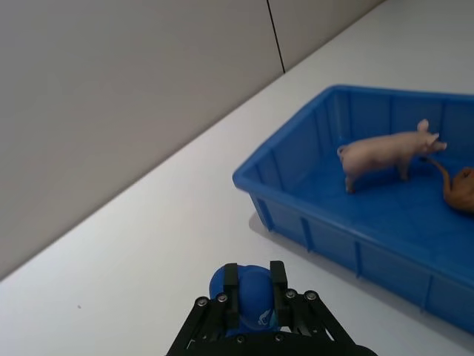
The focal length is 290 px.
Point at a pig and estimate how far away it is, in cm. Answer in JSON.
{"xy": [379, 152], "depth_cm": 26.0}
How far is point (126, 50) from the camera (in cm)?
38.2
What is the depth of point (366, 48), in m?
0.545
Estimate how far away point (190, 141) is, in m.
0.490
